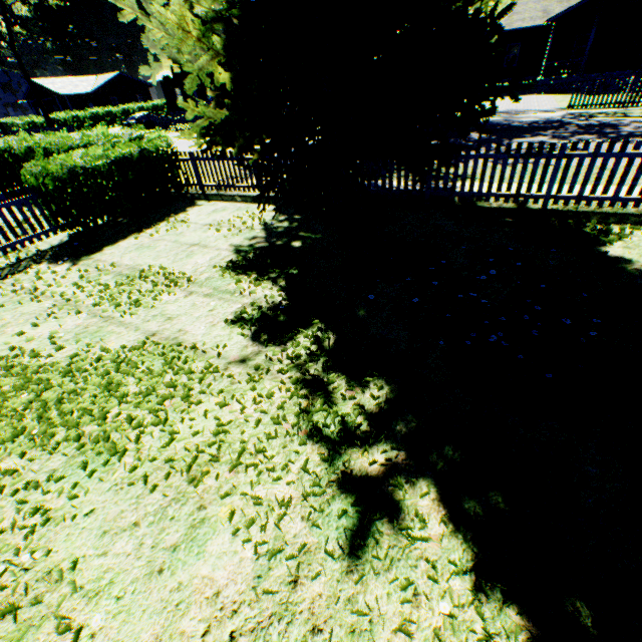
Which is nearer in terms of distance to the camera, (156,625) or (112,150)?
(156,625)

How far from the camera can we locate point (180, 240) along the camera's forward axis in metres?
7.71

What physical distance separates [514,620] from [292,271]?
5089mm

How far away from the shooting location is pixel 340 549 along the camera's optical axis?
236 cm

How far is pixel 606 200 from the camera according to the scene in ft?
21.5

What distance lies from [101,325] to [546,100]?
1182 inches

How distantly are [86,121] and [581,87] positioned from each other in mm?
55188

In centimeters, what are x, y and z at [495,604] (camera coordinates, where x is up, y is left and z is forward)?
(-180, -111, 204)

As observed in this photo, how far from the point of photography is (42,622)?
2.17 metres

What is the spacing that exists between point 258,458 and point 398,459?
1276 mm

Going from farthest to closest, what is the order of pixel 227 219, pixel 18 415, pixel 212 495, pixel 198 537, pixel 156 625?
pixel 227 219
pixel 18 415
pixel 212 495
pixel 198 537
pixel 156 625

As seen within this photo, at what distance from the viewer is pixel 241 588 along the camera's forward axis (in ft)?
7.32

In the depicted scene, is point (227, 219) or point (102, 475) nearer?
point (102, 475)

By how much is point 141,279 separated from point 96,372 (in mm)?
2657

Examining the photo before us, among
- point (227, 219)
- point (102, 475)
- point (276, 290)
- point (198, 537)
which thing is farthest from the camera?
point (227, 219)

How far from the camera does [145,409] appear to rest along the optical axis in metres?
3.58

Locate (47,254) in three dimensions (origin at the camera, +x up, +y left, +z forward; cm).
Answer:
(163, 667, 783)

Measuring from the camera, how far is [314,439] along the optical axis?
3025 mm

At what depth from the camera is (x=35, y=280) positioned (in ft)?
21.9

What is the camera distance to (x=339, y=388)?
11.5 feet

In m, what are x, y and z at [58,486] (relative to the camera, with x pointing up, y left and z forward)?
(-1.53, 2.43, 2.97)

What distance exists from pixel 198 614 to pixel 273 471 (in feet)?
3.36

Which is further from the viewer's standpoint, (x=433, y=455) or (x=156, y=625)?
(x=433, y=455)
